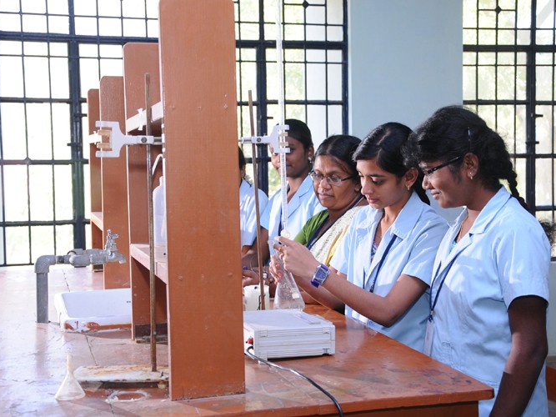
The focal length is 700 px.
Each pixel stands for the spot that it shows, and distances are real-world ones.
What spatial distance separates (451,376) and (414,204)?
2.52 feet

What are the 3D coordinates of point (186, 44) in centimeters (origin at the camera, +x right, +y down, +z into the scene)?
(-17, -30, 127)

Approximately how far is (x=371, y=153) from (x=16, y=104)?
11.8 ft

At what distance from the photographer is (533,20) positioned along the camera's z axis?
18.8 ft

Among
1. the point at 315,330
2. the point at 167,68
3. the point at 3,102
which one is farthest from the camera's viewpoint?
the point at 3,102

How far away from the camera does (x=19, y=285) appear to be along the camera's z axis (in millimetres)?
2797

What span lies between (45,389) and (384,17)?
4.49 meters

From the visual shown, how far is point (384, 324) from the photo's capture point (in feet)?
6.46

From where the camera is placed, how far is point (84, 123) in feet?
16.5

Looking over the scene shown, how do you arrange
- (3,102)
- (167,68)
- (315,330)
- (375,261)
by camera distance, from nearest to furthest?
(167,68) → (315,330) → (375,261) → (3,102)

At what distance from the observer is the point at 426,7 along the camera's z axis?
5.36 meters

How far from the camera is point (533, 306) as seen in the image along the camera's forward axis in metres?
1.60

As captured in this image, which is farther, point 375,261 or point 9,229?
point 9,229

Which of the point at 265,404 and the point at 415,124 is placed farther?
the point at 415,124

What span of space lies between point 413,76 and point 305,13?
3.15ft

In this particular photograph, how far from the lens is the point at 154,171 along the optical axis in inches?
75.3

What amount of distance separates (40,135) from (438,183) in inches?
154

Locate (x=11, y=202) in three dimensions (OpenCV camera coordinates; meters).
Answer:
(-1.90, -0.04, 5.03)

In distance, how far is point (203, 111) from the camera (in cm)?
130

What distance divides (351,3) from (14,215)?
115 inches

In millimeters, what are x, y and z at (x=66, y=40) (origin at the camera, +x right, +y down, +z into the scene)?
(-1498, -1188, 4997)

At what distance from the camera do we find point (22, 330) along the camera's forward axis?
6.47ft

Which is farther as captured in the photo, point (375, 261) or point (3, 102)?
point (3, 102)
